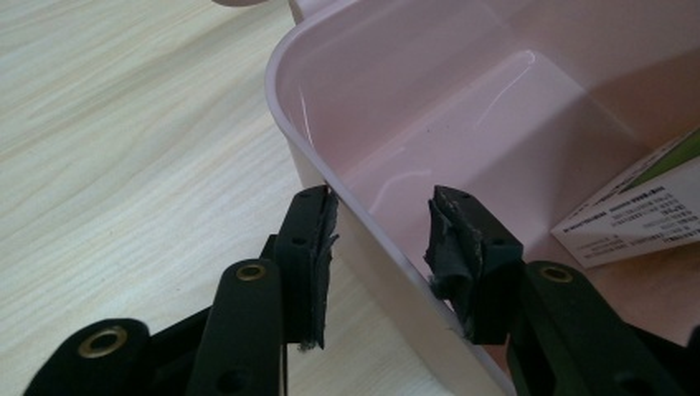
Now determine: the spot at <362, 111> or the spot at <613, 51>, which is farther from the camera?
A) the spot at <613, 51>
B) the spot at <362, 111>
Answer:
A) the spot at <613, 51>
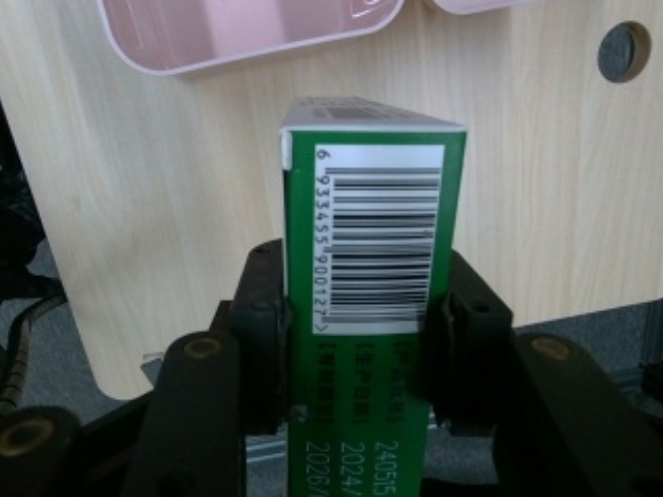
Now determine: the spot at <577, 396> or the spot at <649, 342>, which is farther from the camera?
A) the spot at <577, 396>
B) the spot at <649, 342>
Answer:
B) the spot at <649, 342>
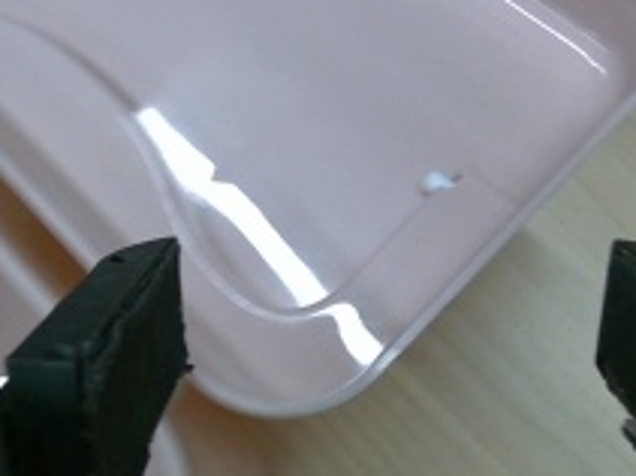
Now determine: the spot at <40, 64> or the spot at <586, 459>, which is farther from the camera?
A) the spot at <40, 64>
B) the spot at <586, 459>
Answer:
B) the spot at <586, 459>
